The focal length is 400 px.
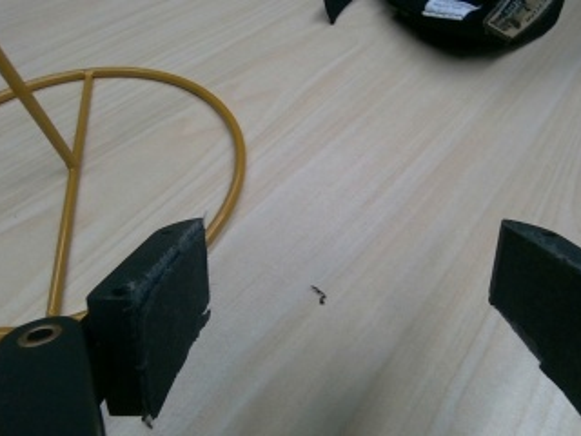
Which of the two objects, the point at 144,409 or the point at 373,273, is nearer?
the point at 144,409

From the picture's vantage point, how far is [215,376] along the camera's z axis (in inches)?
5.40

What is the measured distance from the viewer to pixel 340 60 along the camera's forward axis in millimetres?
245

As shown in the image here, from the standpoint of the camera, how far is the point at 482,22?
8.30 inches

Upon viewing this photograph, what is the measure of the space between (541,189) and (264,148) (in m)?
0.14

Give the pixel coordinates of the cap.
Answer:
(465, 15)

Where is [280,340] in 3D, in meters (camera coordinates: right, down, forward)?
(-0.003, 0.045, 0.144)

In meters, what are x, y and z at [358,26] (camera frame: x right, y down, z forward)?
(0.047, -0.132, 0.269)

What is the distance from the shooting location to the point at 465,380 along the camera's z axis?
133 mm

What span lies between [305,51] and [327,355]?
0.624 ft

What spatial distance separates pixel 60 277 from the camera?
0.523 ft

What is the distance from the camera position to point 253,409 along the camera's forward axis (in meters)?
0.13

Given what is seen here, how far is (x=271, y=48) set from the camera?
9.98 inches

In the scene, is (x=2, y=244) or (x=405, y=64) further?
(x=405, y=64)

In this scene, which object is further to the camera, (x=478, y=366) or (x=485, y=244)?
(x=485, y=244)

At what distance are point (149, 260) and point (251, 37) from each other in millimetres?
223

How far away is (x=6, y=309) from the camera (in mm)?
154

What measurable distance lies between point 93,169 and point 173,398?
0.383ft
